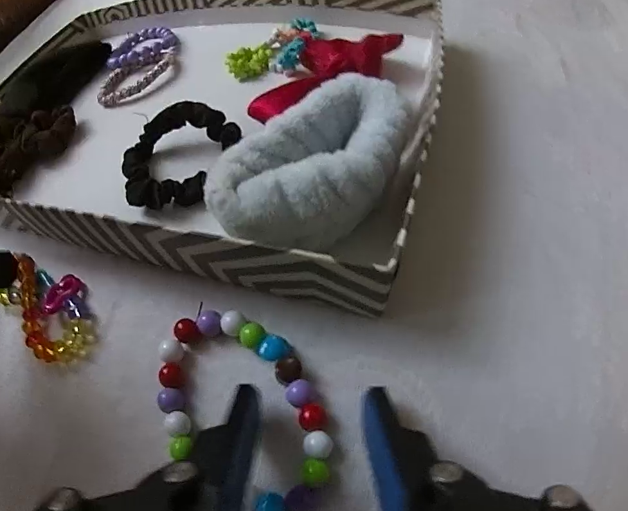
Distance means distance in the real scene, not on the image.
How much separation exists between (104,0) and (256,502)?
51.3 centimetres

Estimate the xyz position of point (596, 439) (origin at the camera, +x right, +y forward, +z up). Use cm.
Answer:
(10.8, 10.8, -6.6)

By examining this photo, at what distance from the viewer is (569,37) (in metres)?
0.246

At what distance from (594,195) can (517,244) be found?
67mm

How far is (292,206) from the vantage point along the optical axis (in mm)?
120

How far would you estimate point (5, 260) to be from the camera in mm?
146

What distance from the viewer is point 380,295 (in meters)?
0.121

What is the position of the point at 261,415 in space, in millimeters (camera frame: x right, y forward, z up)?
(-17, 117, -50)

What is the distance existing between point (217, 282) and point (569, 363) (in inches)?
5.62

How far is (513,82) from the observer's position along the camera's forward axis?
21.7 cm

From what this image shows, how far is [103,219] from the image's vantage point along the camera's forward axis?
129mm

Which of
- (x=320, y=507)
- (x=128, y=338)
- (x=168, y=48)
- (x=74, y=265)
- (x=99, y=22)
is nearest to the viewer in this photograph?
(x=320, y=507)

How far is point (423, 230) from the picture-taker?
15.9 centimetres

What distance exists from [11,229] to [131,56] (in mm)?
149

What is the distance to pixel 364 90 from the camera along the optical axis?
0.441ft

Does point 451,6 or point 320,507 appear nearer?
point 320,507

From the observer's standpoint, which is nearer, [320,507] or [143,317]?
[320,507]
